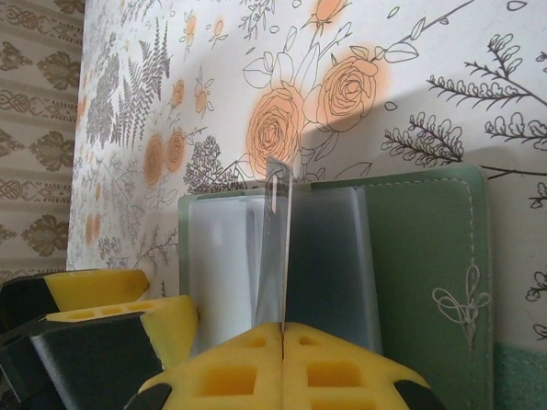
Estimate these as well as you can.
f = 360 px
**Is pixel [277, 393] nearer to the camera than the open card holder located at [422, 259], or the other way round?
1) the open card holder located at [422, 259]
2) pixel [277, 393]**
2

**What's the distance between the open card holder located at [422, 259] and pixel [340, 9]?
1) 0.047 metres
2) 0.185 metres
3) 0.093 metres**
3

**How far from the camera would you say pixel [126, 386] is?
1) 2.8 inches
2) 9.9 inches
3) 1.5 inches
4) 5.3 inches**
4

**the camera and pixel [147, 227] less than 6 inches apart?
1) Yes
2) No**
2

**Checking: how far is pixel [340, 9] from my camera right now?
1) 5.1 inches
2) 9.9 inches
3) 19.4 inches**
1

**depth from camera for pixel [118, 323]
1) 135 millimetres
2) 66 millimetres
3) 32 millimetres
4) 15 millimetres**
1

